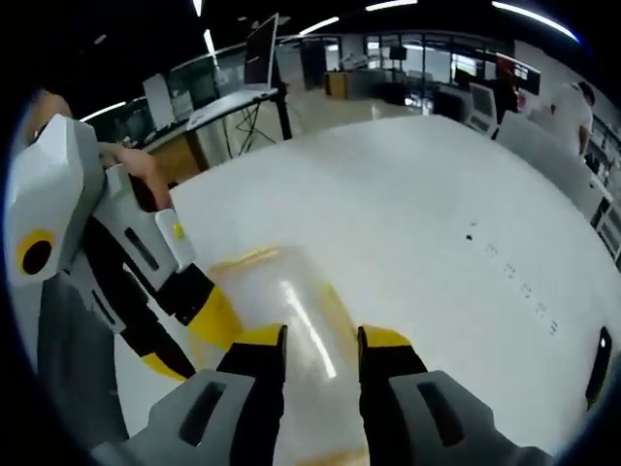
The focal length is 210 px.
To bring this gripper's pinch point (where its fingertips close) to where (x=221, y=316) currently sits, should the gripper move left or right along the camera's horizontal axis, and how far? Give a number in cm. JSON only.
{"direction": "left", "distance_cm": 6.2}

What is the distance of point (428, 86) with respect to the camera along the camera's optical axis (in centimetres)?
292.9

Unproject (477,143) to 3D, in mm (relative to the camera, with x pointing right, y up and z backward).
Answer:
(528, 310, -480)

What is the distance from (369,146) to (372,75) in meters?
4.605

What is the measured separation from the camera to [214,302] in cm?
9.4

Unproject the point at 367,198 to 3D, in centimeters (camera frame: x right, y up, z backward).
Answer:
(7.6, 6.0, -31.8)

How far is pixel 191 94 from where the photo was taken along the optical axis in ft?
9.781

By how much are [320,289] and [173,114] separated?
479.3 centimetres

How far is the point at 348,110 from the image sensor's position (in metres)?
3.304

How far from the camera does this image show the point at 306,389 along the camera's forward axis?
0.150m

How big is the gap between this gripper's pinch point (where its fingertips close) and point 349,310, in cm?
7.9

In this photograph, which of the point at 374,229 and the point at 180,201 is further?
the point at 180,201

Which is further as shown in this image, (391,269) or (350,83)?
(350,83)

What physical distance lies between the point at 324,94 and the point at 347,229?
5.378 metres

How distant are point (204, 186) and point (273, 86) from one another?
0.322 meters

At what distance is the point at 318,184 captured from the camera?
0.356 m

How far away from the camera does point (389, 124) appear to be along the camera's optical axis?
57.3 centimetres

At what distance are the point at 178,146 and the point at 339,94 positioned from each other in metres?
3.922

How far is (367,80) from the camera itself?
3540 mm

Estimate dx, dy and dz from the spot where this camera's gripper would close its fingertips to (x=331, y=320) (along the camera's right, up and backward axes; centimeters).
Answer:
(0.1, -3.0, -6.8)

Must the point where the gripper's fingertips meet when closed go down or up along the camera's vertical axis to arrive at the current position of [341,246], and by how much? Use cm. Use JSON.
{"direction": "up", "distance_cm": 4.3}

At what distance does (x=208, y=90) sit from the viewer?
3170 millimetres

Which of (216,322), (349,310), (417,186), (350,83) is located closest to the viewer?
(216,322)

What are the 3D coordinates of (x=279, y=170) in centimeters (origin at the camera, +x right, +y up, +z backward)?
(-8.2, 13.8, -41.1)

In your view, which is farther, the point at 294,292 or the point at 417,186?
the point at 417,186

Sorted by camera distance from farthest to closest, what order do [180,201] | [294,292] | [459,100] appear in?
1. [459,100]
2. [180,201]
3. [294,292]

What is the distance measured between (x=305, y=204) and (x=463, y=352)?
29.8cm
